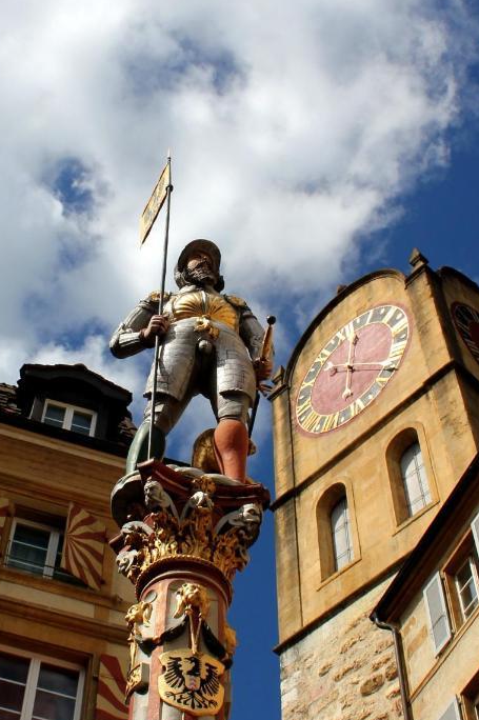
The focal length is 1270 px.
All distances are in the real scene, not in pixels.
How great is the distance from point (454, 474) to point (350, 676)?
493cm

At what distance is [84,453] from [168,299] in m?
5.49

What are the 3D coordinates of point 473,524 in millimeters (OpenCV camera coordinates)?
(3137, 2211, 16957)

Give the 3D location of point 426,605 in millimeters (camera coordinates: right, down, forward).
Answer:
(2713, 3558, 18266)

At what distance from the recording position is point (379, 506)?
26145mm

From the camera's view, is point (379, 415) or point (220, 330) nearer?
point (220, 330)

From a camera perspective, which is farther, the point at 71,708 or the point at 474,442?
the point at 474,442

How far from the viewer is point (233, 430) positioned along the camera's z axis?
8617 millimetres

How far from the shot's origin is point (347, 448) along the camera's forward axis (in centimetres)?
2891

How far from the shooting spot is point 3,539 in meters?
13.6

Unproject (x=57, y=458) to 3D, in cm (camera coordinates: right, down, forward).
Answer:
(-213, 115, 1487)

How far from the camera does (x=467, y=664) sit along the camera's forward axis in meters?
16.0

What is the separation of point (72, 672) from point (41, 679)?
1.09ft

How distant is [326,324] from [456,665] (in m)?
18.3

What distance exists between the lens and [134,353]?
952 centimetres

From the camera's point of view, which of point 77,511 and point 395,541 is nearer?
point 77,511

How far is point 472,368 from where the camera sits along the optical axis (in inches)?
1117

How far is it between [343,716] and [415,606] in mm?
3066

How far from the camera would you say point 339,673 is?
874 inches

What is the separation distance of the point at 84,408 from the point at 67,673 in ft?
18.4

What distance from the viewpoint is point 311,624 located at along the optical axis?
24450mm

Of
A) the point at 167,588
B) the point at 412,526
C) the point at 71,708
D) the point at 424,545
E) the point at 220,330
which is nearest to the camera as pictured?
the point at 167,588

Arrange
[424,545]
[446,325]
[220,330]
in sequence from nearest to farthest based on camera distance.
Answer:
1. [220,330]
2. [424,545]
3. [446,325]
